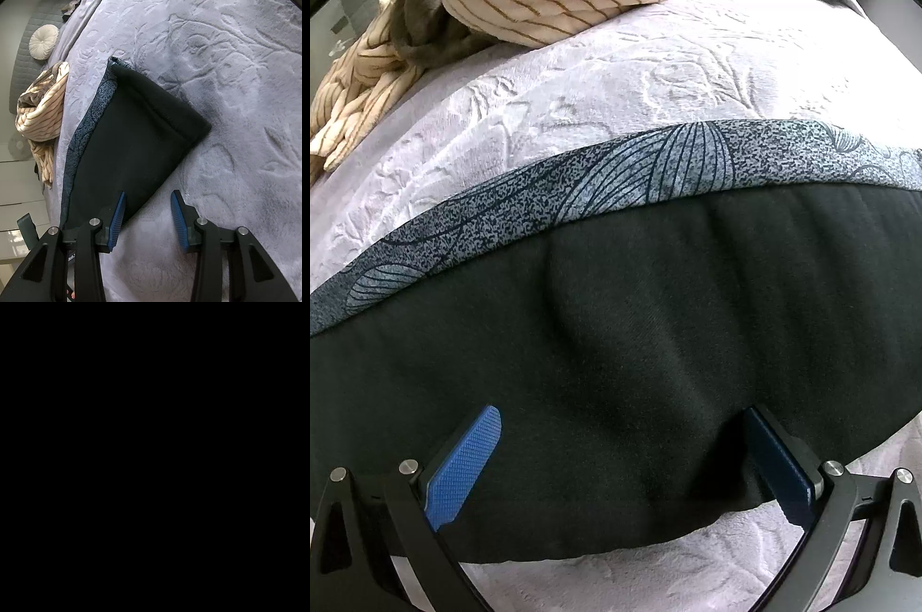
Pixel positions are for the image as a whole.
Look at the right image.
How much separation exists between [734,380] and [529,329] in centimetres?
7.8

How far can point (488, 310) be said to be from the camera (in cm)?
11.4

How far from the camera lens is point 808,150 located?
0.324 ft

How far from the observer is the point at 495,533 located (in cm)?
8.9

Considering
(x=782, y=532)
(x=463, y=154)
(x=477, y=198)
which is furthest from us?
(x=463, y=154)

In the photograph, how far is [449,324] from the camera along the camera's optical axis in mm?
116

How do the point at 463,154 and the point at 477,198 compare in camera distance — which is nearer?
the point at 477,198

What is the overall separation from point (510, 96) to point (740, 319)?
19.3 cm

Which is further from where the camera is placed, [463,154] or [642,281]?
[463,154]

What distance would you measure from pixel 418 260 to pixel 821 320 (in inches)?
7.19

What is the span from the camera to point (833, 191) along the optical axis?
10.2cm

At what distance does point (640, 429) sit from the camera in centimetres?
9.3

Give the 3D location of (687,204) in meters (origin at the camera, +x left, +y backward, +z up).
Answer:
(-0.028, -0.108, 0.040)

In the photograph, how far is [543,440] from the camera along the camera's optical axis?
98 mm

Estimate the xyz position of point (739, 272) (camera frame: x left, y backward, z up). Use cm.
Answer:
(-4.6, -10.1, 1.3)

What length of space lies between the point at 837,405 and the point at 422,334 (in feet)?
0.611

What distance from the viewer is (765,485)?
8.4 cm
